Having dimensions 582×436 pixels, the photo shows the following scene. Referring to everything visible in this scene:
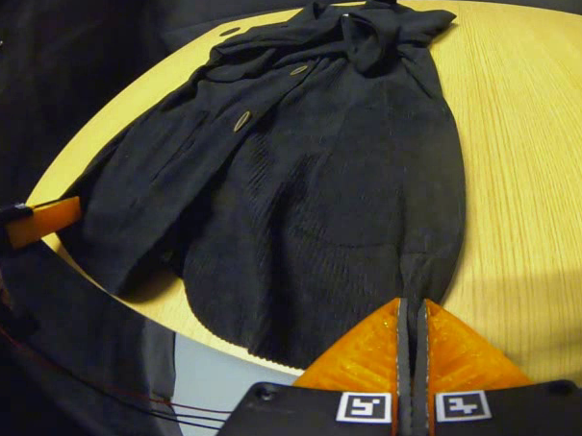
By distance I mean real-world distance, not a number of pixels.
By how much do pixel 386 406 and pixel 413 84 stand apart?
30.8cm

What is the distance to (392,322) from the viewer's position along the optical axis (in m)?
0.12

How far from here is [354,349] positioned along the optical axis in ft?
0.35

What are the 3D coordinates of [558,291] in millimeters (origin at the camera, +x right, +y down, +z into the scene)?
(142, 51, 124)

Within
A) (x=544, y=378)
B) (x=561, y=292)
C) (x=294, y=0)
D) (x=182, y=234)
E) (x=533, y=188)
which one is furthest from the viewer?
(x=294, y=0)

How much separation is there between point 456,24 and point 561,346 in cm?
55.1

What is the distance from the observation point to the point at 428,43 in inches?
13.28

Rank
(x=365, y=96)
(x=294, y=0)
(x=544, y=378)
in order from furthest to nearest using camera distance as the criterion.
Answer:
(x=294, y=0) → (x=365, y=96) → (x=544, y=378)

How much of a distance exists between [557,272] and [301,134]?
225mm

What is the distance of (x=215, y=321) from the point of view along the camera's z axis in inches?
7.35

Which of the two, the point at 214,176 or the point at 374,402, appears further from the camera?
the point at 214,176

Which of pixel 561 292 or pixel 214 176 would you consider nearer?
pixel 561 292

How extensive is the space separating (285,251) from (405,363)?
114 millimetres

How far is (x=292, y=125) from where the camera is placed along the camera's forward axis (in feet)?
0.90

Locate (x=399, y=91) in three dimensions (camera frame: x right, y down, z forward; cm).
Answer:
(9.5, -13.6, 26.4)

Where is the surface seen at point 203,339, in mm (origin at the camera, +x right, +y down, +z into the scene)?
(-64, 87, 187)

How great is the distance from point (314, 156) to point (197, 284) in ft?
0.44

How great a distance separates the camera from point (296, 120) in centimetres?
27.7

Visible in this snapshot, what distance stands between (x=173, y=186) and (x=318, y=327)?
168mm

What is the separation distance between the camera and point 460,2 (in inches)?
18.82

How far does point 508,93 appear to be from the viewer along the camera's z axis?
237 millimetres

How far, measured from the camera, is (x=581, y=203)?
146mm

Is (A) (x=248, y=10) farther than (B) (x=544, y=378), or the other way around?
(A) (x=248, y=10)
